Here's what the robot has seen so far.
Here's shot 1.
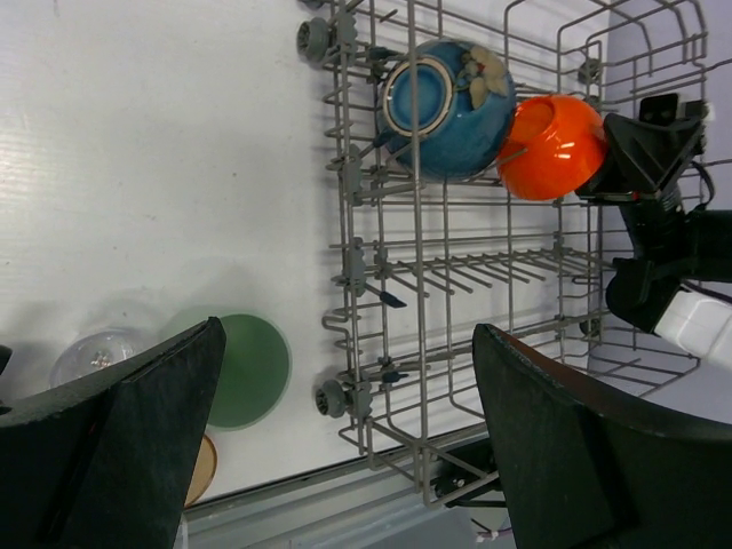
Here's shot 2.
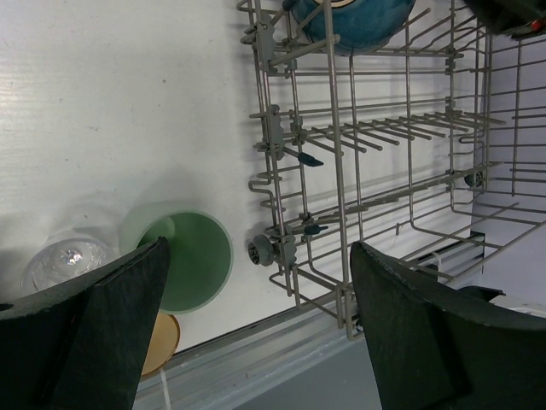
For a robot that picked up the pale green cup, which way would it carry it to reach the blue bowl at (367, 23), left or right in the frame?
right
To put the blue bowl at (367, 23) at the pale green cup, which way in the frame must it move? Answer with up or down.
down
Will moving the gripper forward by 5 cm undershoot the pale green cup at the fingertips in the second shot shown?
yes
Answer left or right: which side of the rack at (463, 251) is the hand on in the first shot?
left
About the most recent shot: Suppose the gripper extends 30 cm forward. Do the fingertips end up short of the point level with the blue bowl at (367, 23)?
no
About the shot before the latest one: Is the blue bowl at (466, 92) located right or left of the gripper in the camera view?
right
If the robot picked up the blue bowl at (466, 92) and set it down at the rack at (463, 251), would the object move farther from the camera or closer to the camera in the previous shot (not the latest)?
farther
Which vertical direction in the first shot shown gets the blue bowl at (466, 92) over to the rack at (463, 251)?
down
